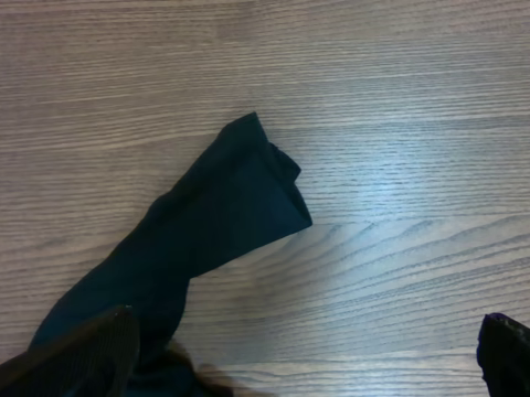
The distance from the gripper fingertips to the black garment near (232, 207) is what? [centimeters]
19.5 cm
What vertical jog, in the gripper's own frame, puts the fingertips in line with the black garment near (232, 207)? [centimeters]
down: 5.6 cm
